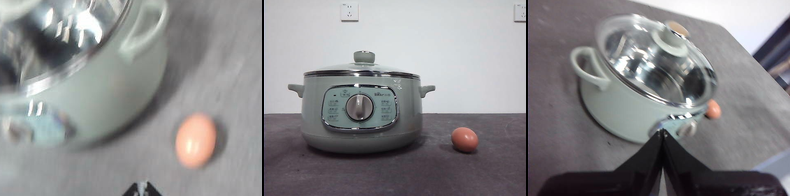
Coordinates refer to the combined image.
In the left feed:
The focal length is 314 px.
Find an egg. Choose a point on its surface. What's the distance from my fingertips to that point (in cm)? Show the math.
Where the fingertips would meet: at (141, 190), depth ~ 13.4 cm
Egg: at (196, 139), depth ~ 33.2 cm
Forward = object depth - fingertip depth = 33.2 - 13.4 = 19.8 cm
Right of the fingertips ~ 5.7 cm
Down from the fingertips ~ -1.6 cm
Straight-line distance = sqrt(forward**2 + right**2 + down**2) = sqrt(19.8**2 + 5.7**2 + (-1.6)**2) = 20.7 cm
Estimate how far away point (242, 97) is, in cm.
38.0
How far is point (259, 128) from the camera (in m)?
0.353
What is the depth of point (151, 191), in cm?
12.0
